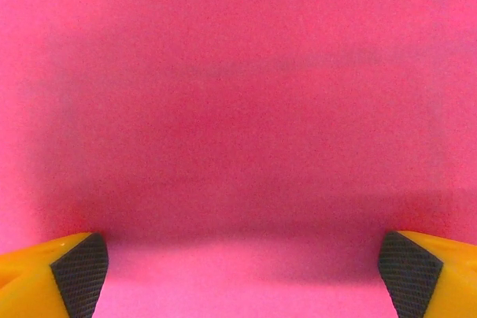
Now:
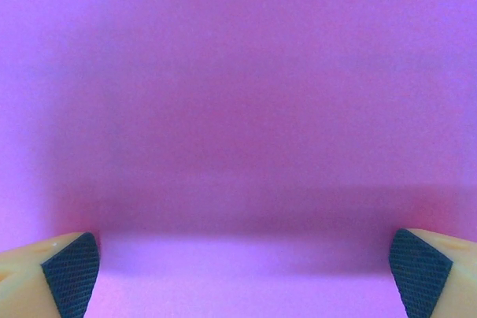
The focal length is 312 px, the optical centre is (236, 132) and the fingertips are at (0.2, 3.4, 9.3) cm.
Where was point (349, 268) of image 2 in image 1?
[340, 275]
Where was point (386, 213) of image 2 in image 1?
[373, 217]
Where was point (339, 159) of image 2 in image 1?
[322, 164]
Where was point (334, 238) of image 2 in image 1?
[322, 245]
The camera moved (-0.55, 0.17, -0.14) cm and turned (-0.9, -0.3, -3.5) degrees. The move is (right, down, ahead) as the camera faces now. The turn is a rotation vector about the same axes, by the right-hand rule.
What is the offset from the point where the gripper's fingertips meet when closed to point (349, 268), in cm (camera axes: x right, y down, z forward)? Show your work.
Same point in image 1: (340, 275)
Lens distortion: small
Corrected for the turn = (340, 275) rotated by (0.9, 0.3, 3.5) degrees = (332, 275)
Parallax in x = 332 - 349 = -17 px
Pixels from centre = 332 - 236 = 96 px
Depth = (focal length * move right - pixels from centre * move ahead) / parallax = (312 * (-0.55) - 96 * (-0.14)) / (-17) = (-171.6 - (-13.44)) / (-17) = -158.16 / (-17) = 9.3 cm
Right of the camera = (x - centre x) * depth / focal length = (349 - 236) * 9.3 / 312 = 3.4 cm
Down from the camera = (y - centre y) * depth / focal length = (268 - 132) * 9.3 / 312 = 4.1 cm
From the fingertips = (right, down, depth) - fingertips = (3.4, 4.1, 9.3) - (0.2, 3.4, 9.3) = (3.2, 0.7, 0.0) cm
Between the fingers? maybe
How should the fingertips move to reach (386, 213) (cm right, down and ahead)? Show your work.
Same point in image 1: (373, 217)
Lens distortion: small
Corrected for the turn = (373, 217) rotated by (0.9, 0.3, 3.5) degrees = (369, 220)
Parallax in x = 369 - 386 = -17 px
Pixels from centre = 369 - 236 = 133 px
Depth = (focal length * move right - pixels from centre * move ahead) / parallax = (312 * (-0.55) - 133 * (-0.14)) / (-17) = (-171.6 - (-18.62)) / (-17) = -152.98 / (-17) = 9.0 cm
Right of the camera = (x - centre x) * depth / focal length = (386 - 236) * 9.0 / 312 = 4.3 cm
Down from the camera = (y - centre y) * depth / focal length = (213 - 132) * 9.0 / 312 = 2.3 cm
From the fingertips = (right, down, depth) - fingertips = (4.3, 2.3, 9.0) - (0.2, 3.4, 9.3) = (4.1, -1.1, -0.3) cm
Between the fingers? maybe
